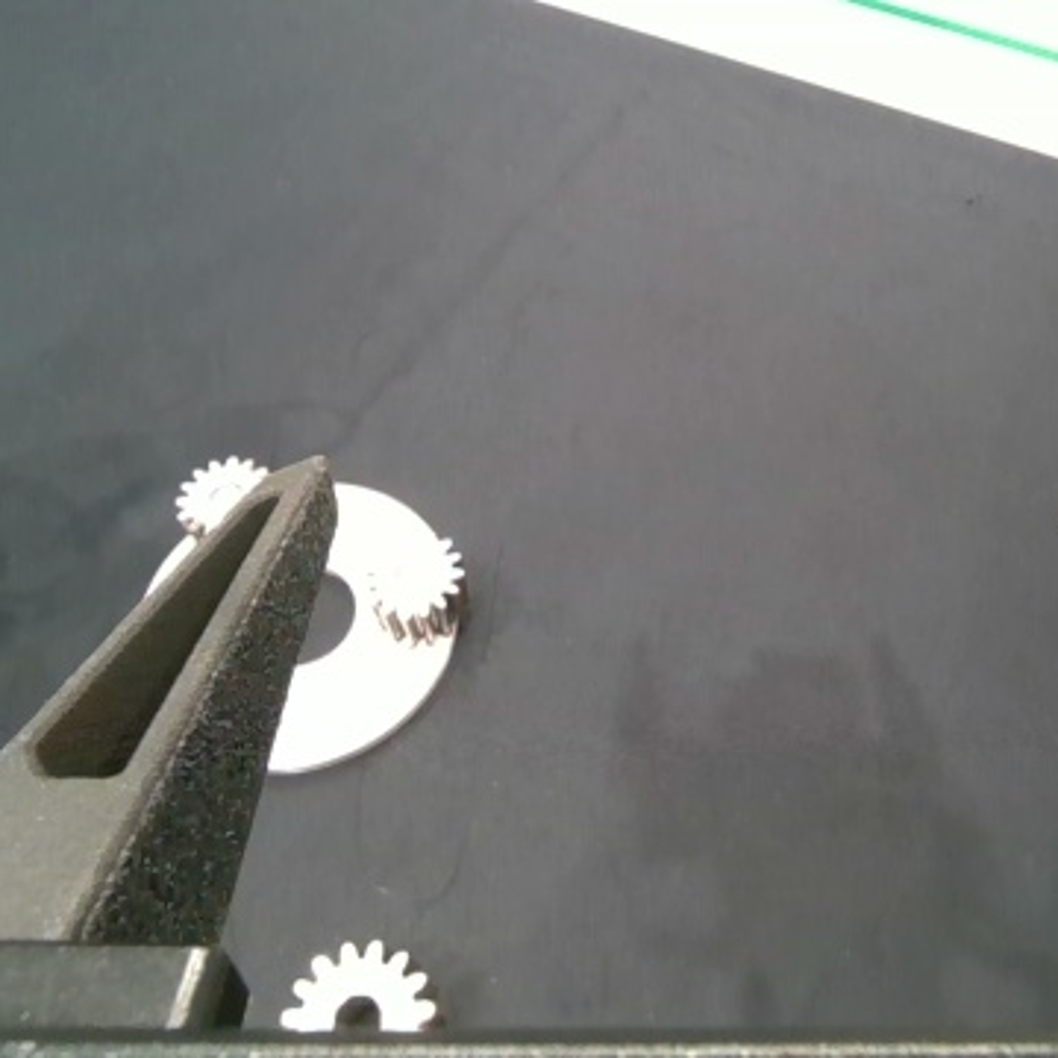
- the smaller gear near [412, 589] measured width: 4.0 centimeters
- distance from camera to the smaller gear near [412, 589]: 40.5 centimeters
